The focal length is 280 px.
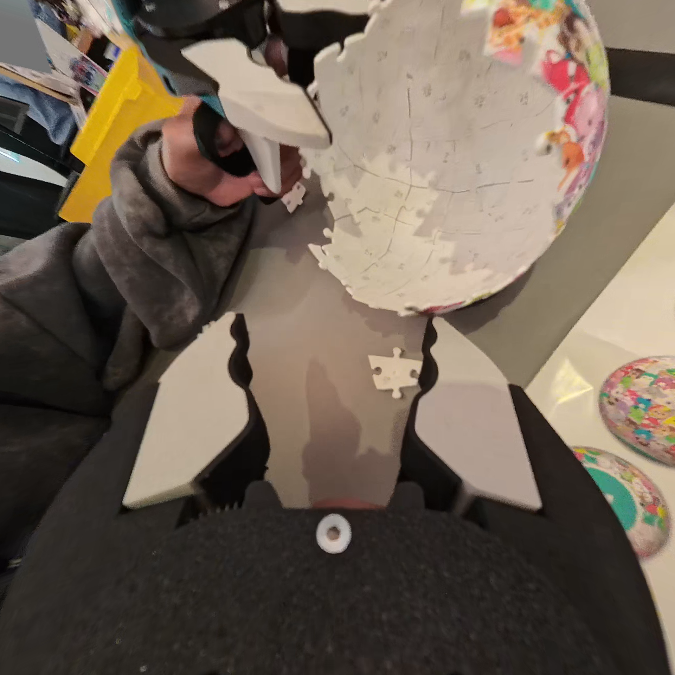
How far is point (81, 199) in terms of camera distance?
1.589ft

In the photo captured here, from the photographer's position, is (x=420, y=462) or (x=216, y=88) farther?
(x=216, y=88)

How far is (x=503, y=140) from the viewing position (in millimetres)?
91

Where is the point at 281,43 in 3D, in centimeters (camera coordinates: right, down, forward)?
(-3.5, -18.7, 18.0)

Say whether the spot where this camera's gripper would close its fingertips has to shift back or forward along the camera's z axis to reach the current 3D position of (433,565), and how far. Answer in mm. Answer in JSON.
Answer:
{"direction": "back", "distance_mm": 98}

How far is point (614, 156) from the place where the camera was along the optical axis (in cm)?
15.0

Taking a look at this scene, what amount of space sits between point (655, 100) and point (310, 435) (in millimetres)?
280

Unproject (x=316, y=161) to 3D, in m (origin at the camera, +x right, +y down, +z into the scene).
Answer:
(-0.011, -0.094, 0.152)

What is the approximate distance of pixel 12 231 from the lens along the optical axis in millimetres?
1013

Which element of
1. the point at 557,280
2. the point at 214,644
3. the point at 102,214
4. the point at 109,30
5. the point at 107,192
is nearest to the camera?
the point at 214,644

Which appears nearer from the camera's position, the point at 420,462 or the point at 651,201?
the point at 420,462

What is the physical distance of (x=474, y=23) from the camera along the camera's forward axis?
7.9cm

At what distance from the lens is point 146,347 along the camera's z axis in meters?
0.416

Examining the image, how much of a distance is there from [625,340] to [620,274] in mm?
33

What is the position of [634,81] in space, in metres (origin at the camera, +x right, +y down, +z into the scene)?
(0.160, -0.137, 0.152)

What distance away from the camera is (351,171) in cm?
14.5

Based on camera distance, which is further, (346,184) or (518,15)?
(346,184)

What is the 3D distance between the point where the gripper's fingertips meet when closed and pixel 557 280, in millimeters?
121

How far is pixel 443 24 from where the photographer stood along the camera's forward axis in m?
0.083

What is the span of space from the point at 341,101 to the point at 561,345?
6.18 inches

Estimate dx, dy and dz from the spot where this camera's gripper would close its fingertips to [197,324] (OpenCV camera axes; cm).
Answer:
(-16.4, -0.5, 18.8)

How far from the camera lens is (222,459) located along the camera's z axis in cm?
6.4

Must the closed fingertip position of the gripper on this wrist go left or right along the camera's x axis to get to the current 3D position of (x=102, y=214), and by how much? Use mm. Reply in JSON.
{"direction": "left", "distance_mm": 229}

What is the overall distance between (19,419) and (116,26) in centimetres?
50.7

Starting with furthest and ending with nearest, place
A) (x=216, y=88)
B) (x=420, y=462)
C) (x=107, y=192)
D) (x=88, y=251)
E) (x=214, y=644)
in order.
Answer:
1. (x=107, y=192)
2. (x=88, y=251)
3. (x=216, y=88)
4. (x=420, y=462)
5. (x=214, y=644)

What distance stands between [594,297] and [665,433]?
0.214 feet

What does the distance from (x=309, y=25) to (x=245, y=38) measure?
38 mm
